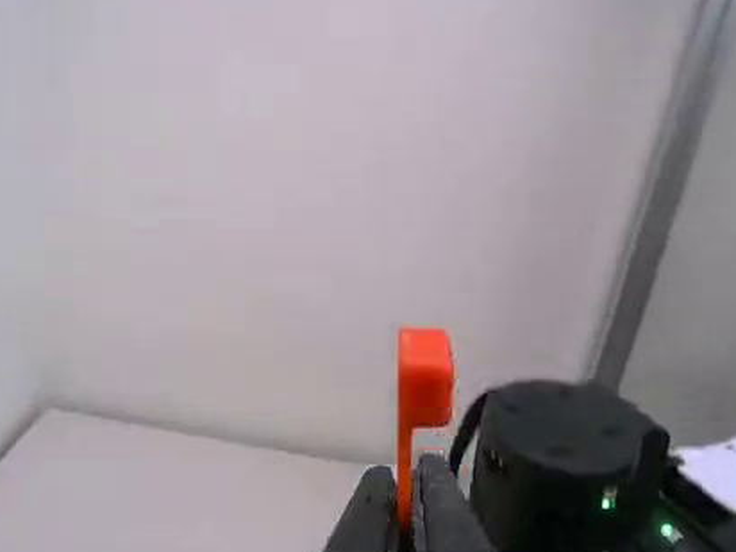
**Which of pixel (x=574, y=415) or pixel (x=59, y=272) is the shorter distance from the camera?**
Pixel (x=574, y=415)

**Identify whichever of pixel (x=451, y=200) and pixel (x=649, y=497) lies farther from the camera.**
Pixel (x=451, y=200)

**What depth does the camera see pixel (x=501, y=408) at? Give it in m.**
About 0.265 m

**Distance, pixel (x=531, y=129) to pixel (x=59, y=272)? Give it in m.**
About 0.675 m

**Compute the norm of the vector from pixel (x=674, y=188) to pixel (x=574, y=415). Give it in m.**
About 0.705 m

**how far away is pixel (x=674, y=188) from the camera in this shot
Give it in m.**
About 0.873 m

